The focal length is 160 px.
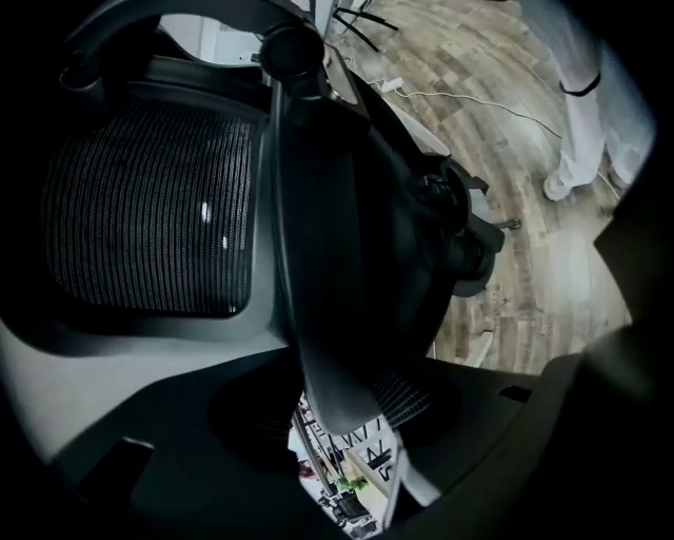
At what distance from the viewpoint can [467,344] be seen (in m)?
0.752

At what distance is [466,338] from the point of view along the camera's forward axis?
0.766 metres

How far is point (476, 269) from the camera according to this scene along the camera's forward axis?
0.374 m

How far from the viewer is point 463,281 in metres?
0.359

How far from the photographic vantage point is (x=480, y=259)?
37.2 centimetres
